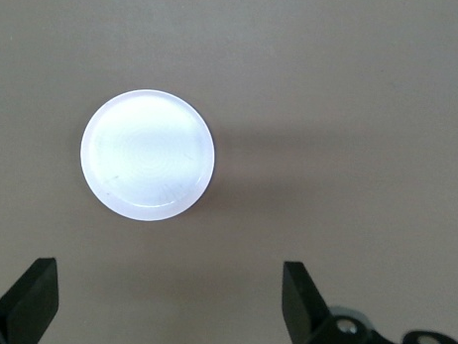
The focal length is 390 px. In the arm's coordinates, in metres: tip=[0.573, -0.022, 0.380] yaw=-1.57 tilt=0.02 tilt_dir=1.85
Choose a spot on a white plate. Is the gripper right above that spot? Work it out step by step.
White plate: at (147, 154)
Going straight down, the gripper lands at: (194, 140)
Gap right in the picture ~ -0.066 m
Gap up in the picture ~ -0.019 m
Picture right, in the arm's axes = (cos(yaw), sin(yaw)) = (cos(-1.57), sin(-1.57)) = (0.001, -1.000)
Picture up, in the arm's axes = (-sin(yaw), cos(yaw)) = (1.000, 0.001)
Move = gap right * picture right + gap up * picture up = -0.066 * (0.001, -1.000) + (-0.019) * (1.000, 0.001) = (-0.019, 0.066) m
New position = tip + move = (0.573, -0.022) + (-0.019, 0.066) = (0.554, 0.044) m
Length of the move = sqrt((-0.019)**2 + 0.066**2) = 0.069 m
Lined up (within 0.02 m)? 0.069 >= 0.02, so no
